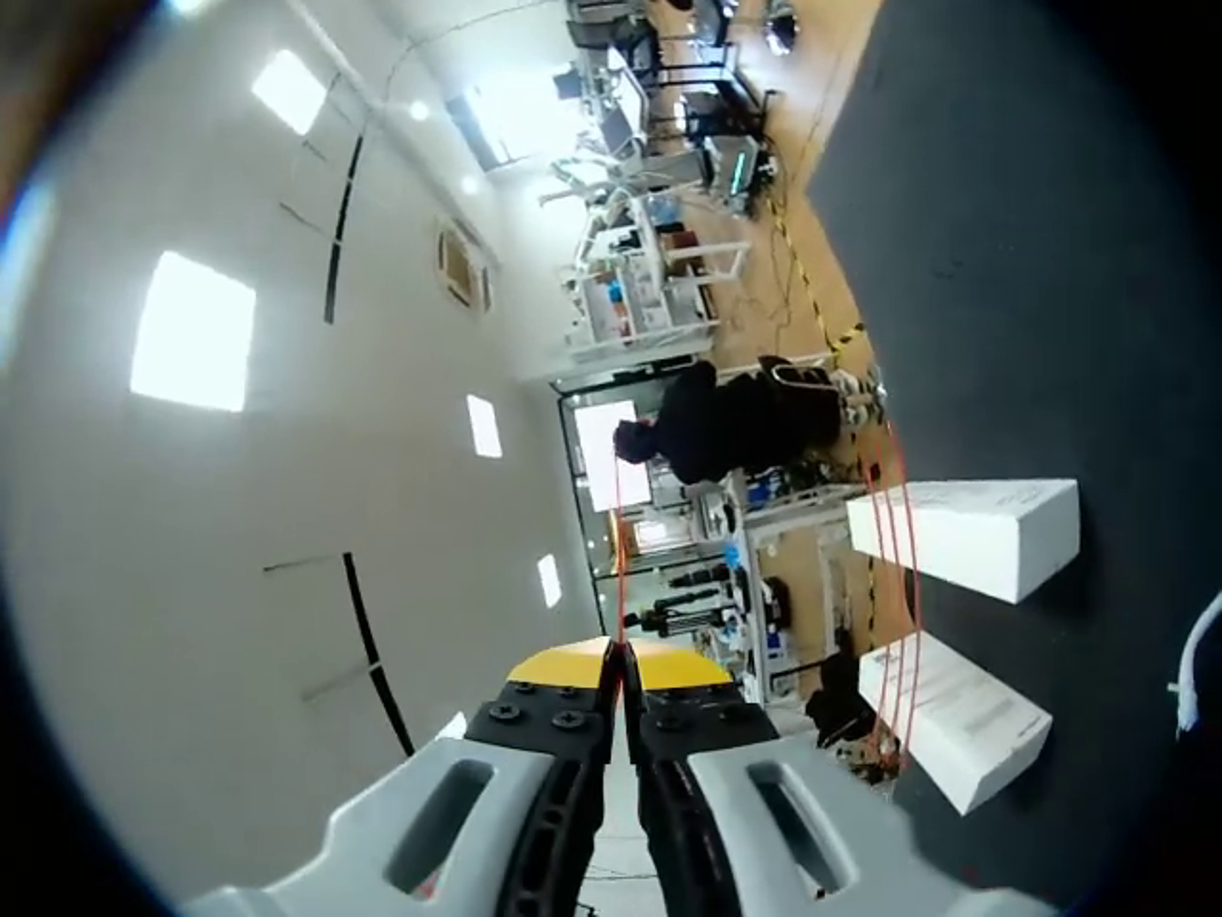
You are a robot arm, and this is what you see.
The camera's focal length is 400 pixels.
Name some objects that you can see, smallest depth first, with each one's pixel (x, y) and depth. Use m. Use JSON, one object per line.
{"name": "white metal workbench", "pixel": [821, 509], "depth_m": 1.950}
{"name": "white metal workbench", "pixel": [665, 314], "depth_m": 4.420}

